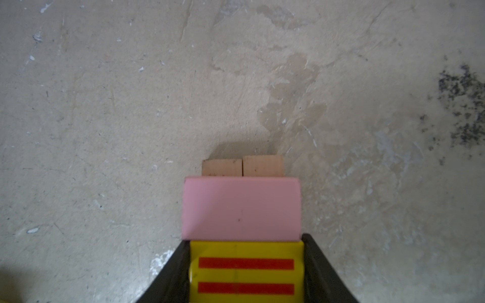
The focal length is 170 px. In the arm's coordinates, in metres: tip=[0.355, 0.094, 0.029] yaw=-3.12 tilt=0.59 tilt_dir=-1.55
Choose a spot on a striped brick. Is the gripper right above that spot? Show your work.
Striped brick: at (246, 274)
Spot straight below the gripper: (240, 248)
Error right in the image: about 0.003 m
Error up in the image: about -0.005 m
Image right, in the arm's axes = (cos(yaw), sin(yaw)) = (cos(-3.12), sin(-3.12)) = (-1.000, -0.022)
Image up, in the arm's axes = (-sin(yaw), cos(yaw)) = (0.022, -1.000)
Move = error right * image right + error up * image up = 0.003 * (-1.000, -0.022) + (-0.005) * (0.022, -1.000) = (-0.003, 0.005) m
New position = tip + move = (0.355, 0.094) + (-0.003, 0.005) = (0.352, 0.099) m
Distance to move = sqrt((-0.003)^2 + 0.005^2) = 0.006 m
Lined up (within 0.02 m)? 0.006 < 0.02, so yes
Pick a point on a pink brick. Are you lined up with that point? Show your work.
Pink brick: at (241, 207)
Spot straight below the gripper: (240, 248)
Error right in the image: about 0.001 m
Error up in the image: about 0.023 m
Image right, in the arm's axes = (cos(yaw), sin(yaw)) = (cos(-3.12), sin(-3.12)) = (-1.000, -0.022)
Image up, in the arm's axes = (-sin(yaw), cos(yaw)) = (0.022, -1.000)
Move = error right * image right + error up * image up = 0.001 * (-1.000, -0.022) + 0.023 * (0.022, -1.000) = (0.000, -0.023) m
New position = tip + move = (0.355, 0.094) + (0.000, -0.023) = (0.355, 0.071) m
Distance to move = sqrt(0.000^2 + (-0.023)^2) = 0.023 m
Lined up (within 0.02 m)? 0.023 >= 0.02, so no
